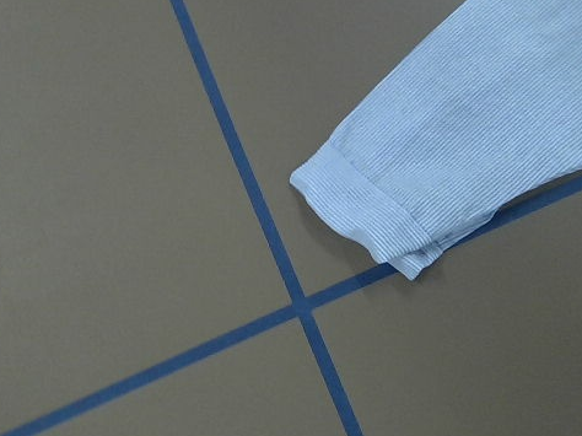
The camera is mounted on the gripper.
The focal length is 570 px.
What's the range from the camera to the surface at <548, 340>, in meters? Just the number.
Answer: 0.381
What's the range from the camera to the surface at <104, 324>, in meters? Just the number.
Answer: 0.422
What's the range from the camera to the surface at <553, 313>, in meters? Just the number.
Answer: 0.384
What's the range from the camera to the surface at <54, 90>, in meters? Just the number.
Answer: 0.464
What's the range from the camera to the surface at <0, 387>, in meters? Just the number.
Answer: 0.423
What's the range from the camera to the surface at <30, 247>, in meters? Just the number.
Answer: 0.441
